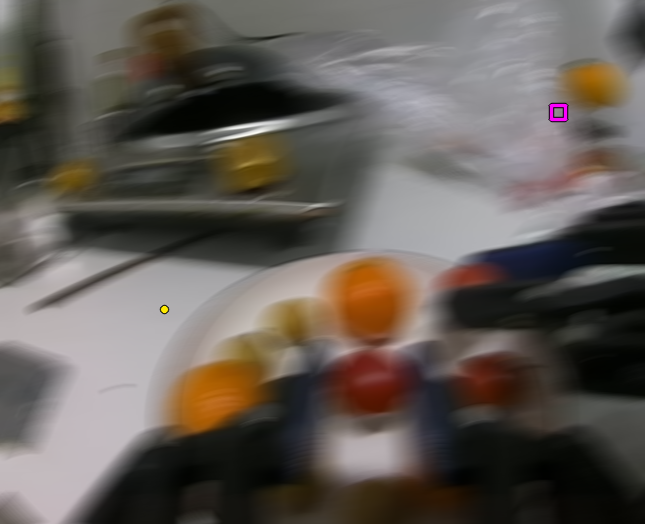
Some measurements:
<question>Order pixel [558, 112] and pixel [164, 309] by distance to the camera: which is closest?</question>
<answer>Of pixel [558, 112] and pixel [164, 309], the camera is closer to pixel [164, 309].</answer>
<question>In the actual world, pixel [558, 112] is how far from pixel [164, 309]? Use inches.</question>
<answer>The direct distance between pixel [558, 112] and pixel [164, 309] works out to 18.1 in.</answer>
